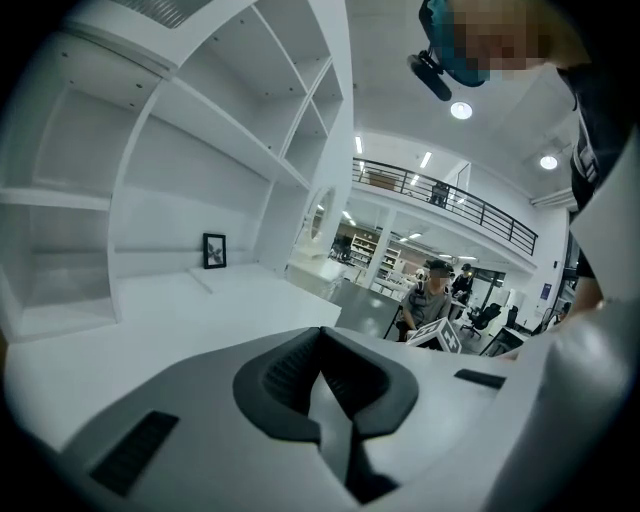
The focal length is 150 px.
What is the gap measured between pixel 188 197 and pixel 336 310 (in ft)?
2.574

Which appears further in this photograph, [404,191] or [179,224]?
[404,191]

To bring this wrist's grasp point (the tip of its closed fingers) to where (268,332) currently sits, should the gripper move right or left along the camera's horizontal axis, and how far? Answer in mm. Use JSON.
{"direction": "left", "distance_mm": 157}

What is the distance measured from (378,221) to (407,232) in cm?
111.6

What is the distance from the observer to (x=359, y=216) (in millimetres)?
5052

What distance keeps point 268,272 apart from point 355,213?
4701 millimetres

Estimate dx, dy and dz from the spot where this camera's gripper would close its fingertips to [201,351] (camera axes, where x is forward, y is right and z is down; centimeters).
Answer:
(13.3, -26.4, 15.9)

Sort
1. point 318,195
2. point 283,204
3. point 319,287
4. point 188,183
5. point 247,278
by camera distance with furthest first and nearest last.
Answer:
point 318,195
point 319,287
point 283,204
point 247,278
point 188,183

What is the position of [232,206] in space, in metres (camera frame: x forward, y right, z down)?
(0.660, -0.426, -0.227)

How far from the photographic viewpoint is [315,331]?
0.100m

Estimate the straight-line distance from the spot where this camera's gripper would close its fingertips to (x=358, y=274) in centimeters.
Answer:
504.1

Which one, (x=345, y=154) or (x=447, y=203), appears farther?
(x=447, y=203)

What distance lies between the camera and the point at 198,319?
0.324 metres

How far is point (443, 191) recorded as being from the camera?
149.56 inches

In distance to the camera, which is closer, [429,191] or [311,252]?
[311,252]

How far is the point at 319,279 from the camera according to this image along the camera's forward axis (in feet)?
3.923

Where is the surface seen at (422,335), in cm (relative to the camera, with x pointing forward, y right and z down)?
(20.5, 16.8, 13.6)

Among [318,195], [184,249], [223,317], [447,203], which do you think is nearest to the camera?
[223,317]

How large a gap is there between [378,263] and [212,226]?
14.599 ft

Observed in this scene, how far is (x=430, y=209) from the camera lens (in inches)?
145.90

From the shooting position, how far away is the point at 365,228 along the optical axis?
16.934 ft

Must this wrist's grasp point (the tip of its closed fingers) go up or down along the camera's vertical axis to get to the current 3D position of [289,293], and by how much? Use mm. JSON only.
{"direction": "down", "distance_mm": 136}

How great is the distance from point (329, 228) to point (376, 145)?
174.05 inches

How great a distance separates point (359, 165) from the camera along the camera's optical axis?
4.439 meters

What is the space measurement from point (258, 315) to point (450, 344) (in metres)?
0.494

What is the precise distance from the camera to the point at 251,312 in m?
0.454

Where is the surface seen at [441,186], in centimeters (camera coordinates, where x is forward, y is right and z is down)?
(384.4, 383.9, -212.2)
